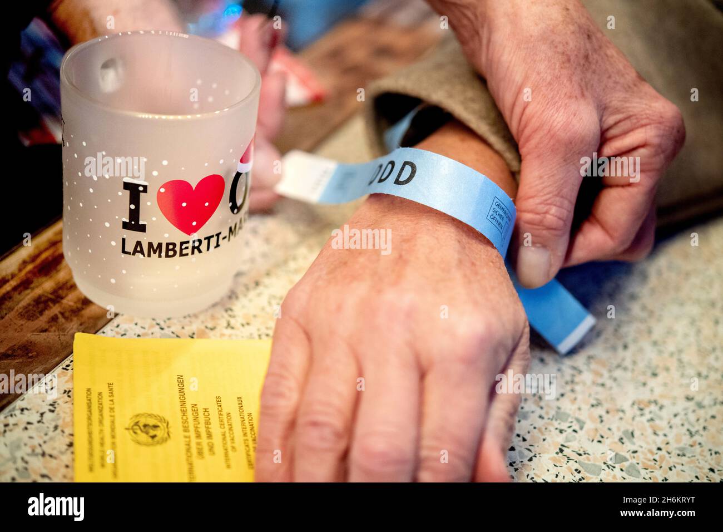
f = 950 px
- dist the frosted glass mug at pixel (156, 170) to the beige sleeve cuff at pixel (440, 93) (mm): 171
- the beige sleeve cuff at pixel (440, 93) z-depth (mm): 479
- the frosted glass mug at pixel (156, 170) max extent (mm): 115
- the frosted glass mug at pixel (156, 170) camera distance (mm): 367
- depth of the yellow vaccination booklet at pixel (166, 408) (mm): 373
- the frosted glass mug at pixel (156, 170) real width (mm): 75
